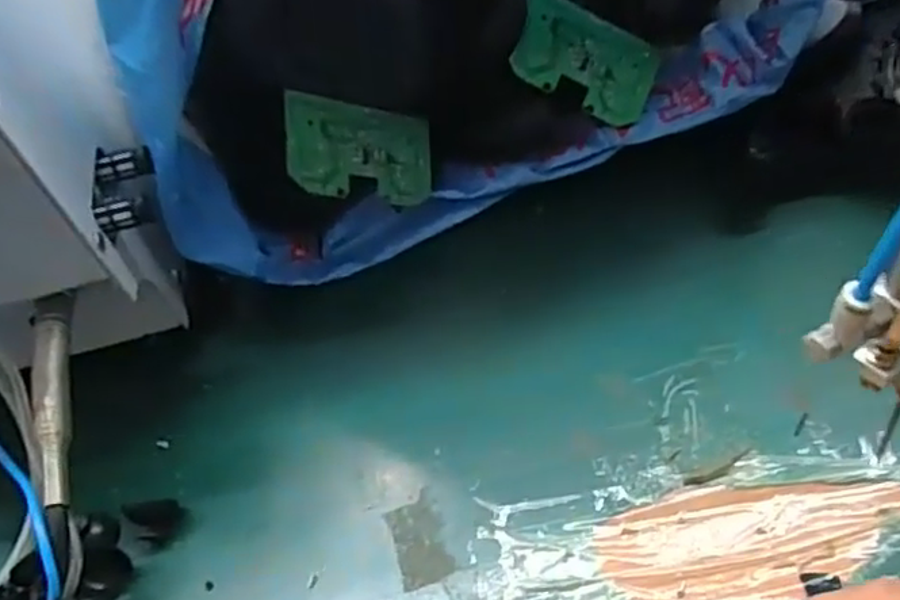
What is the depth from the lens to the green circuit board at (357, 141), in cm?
45.2
